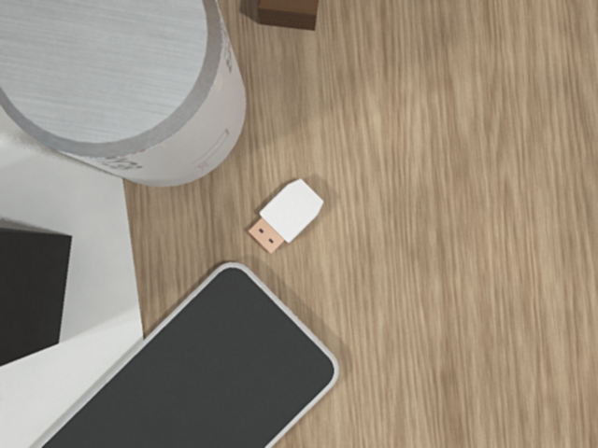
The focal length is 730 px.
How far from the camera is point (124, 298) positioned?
0.325 metres

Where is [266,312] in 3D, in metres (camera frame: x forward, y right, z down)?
(0.317, -0.014, 0.038)

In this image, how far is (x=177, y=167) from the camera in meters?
0.274

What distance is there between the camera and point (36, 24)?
219 millimetres

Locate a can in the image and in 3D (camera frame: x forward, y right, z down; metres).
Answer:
[124,84], at (0.218, -0.052, -0.042)

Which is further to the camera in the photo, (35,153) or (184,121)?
(35,153)

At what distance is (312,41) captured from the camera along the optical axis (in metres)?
0.330

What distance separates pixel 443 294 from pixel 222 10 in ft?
0.534

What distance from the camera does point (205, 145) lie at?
26.8 cm

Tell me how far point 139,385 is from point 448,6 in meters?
0.218

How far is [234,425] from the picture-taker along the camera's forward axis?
1.034 ft

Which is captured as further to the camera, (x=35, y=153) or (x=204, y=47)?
(x=35, y=153)

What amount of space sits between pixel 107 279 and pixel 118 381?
45 mm

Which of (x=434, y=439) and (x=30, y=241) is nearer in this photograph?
(x=30, y=241)

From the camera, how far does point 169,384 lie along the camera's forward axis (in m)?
0.316

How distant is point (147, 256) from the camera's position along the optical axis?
1.072 ft

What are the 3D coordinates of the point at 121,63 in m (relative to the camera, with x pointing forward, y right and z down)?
(0.218, -0.053, -0.048)

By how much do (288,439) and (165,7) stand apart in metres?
0.195
